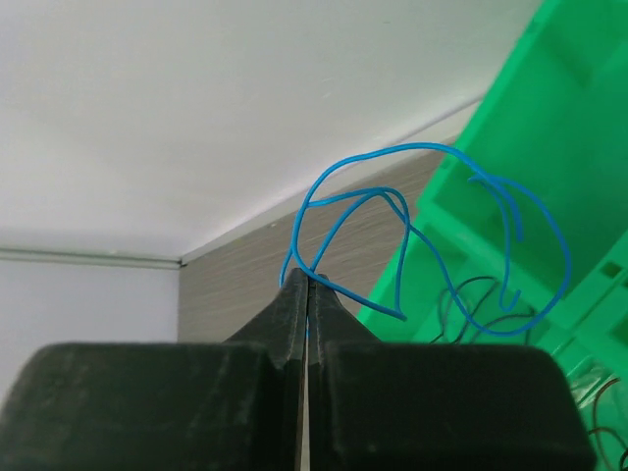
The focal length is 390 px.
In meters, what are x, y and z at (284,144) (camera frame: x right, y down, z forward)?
(-0.034, -0.098, 0.418)

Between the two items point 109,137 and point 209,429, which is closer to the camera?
point 209,429

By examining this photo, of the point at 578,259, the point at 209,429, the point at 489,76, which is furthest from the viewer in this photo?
the point at 489,76

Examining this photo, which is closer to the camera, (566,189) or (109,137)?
(566,189)

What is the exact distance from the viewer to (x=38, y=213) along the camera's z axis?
0.60 meters

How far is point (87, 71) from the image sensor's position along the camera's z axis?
0.963ft

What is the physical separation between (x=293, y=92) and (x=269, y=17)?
0.272ft

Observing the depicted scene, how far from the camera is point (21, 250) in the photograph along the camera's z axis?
783 mm

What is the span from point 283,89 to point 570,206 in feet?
0.78

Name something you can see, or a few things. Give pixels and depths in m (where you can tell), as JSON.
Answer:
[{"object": "blue cable", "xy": [422, 146]}, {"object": "bins", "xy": [549, 118], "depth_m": 0.257}]

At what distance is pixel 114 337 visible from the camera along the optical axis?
0.86 meters

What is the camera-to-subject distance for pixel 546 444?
0.097 feet

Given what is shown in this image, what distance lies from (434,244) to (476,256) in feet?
0.18

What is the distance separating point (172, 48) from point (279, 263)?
0.34 meters

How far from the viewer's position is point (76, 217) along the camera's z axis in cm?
62.8

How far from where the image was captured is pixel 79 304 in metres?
0.83

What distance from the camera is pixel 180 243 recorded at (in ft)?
2.70

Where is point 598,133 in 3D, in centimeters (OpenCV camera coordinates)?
(18.8, -6.7, 25.3)
